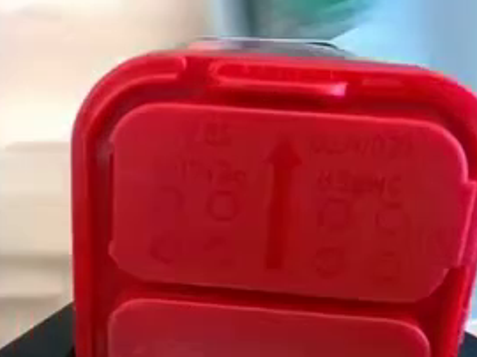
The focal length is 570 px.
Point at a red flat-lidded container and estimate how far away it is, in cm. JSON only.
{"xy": [287, 167], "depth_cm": 6.5}
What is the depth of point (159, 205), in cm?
6.8
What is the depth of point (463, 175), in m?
0.064
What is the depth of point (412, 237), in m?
0.066
